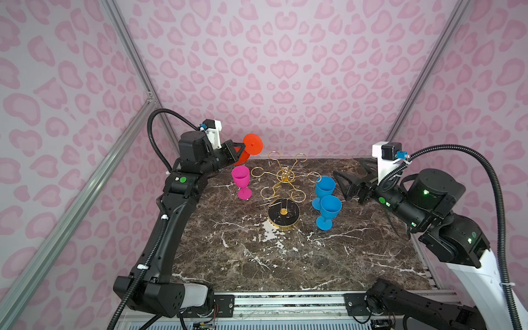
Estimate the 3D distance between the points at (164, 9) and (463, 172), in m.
1.221
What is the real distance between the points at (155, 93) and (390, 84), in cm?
106.8
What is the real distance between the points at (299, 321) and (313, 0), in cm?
112.7
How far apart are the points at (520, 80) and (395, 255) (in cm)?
69.1
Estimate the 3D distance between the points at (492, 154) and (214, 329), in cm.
107.1
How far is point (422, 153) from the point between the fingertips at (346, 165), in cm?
17.4
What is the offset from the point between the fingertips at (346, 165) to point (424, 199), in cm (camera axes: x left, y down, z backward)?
-7.3, 6.8, 17.5
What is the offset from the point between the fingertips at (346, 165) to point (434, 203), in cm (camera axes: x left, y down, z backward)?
-8.9, 7.5, 17.8
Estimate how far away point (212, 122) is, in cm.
60.7
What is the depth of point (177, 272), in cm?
82.9
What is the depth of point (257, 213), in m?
0.998
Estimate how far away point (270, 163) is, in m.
1.206
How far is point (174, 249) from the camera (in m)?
0.442
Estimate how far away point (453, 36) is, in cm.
75.7
